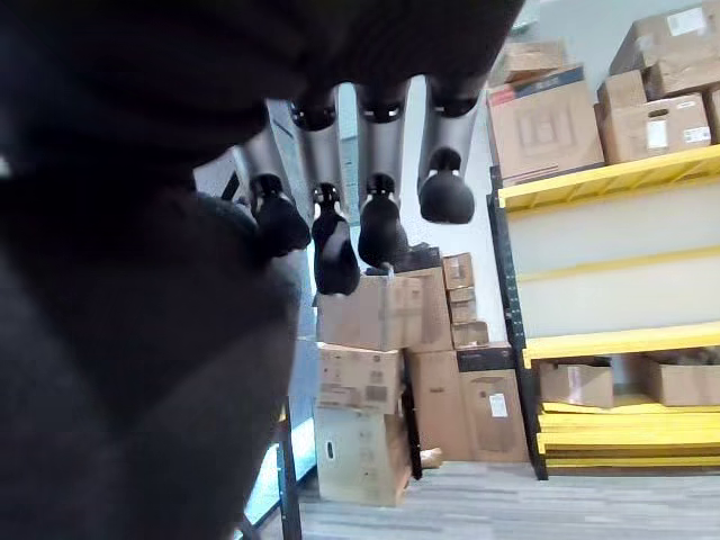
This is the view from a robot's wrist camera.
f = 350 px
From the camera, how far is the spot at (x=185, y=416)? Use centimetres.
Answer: 10.3 cm.
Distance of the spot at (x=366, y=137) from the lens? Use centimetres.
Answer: 12.4 cm.
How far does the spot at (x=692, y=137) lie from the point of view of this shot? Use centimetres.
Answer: 118.2 cm.
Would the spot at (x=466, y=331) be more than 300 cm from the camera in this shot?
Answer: No.
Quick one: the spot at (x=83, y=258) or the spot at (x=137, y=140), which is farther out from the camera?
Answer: The spot at (x=83, y=258).
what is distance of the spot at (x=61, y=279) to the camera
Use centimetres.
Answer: 9.0 cm.
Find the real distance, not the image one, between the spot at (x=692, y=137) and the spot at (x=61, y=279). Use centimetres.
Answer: 173.9 cm.
